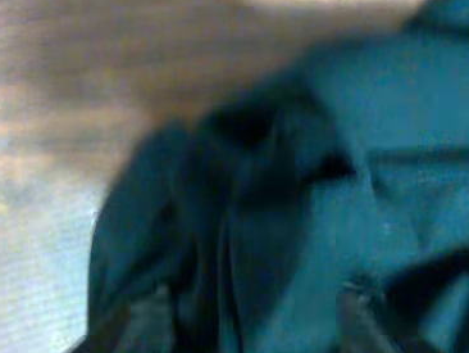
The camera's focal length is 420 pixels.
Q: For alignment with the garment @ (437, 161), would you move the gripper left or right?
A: Right.
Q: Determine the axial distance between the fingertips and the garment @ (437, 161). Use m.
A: About 0.075 m.
